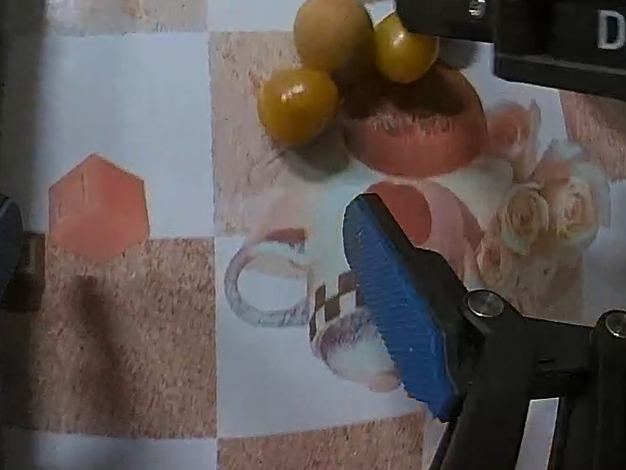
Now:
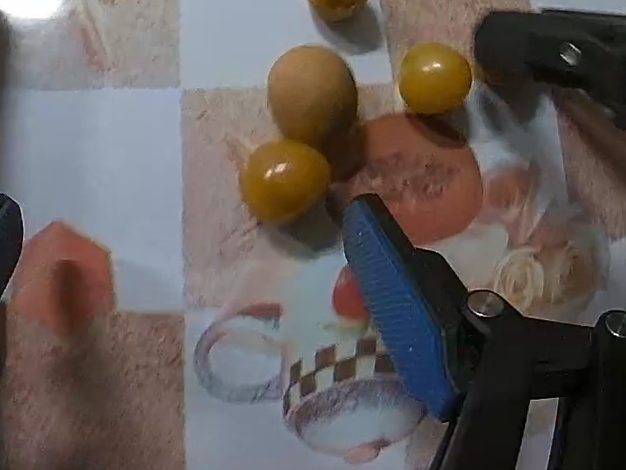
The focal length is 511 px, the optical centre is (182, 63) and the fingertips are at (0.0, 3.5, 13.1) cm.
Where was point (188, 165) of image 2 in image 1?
[216, 100]
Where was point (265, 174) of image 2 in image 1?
[288, 98]
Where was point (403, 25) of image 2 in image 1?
out of view
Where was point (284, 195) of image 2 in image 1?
[303, 123]
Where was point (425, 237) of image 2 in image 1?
[435, 168]
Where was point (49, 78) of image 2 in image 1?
[84, 25]
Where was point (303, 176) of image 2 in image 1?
[319, 105]
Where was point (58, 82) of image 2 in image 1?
[93, 28]
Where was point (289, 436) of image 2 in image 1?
[316, 362]
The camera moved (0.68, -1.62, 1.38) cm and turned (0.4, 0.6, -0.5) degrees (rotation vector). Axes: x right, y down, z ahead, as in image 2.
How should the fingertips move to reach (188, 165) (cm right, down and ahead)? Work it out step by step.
Match in image 1: (216, 100)
Lens distortion: small
With the camera's turn undone = (216, 100) rotated by (-0.4, -0.6, 0.5) degrees = (210, 104)
Parallax in y = 104 - 165 = -61 px
Pixels from centre = 104 - 63 = 41 px
Depth = (focal length * move down - pixels from centre * move ahead) / parallax = (511 * (-1.62) - 41 * 1.38) / (-61) = (-827.82 - 56.58) / (-61) = -884.4 / (-61) = 14.5 cm
Right of the camera = (x - centre x) * depth / focal length = (188 - 182) * 14.5 / 511 = 0.2 cm
Down from the camera = (y - centre y) * depth / focal length = (165 - 63) * 14.5 / 511 = 2.9 cm
From the fingertips = (right, down, depth) - fingertips = (0.2, 2.9, 14.5) - (0.0, 3.5, 13.1) = (0.2, -0.6, 1.4) cm
Is that point where the fingertips would close? no
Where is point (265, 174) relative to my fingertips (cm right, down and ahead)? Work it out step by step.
Match in image 1: (288, 98)
Lens distortion: small
With the camera's turn undone = (288, 98) rotated by (-0.4, -0.6, 0.5) degrees = (282, 102)
Parallax in y = 102 - 174 = -72 px
Pixels from centre = 102 - 63 = 39 px
Depth = (focal length * move down - pixels from centre * move ahead) / parallax = (511 * (-1.62) - 39 * 1.38) / (-72) = (-827.82 - 53.82) / (-72) = -881.64 / (-72) = 12.2 cm
Right of the camera = (x - centre x) * depth / focal length = (265 - 182) * 12.2 / 511 = 2.0 cm
Down from the camera = (y - centre y) * depth / focal length = (174 - 63) * 12.2 / 511 = 2.7 cm
From the fingertips = (right, down, depth) - fingertips = (2.0, 2.7, 12.2) - (0.0, 3.5, 13.1) = (2.0, -0.8, -0.9) cm
Is that point where the fingertips would close? maybe
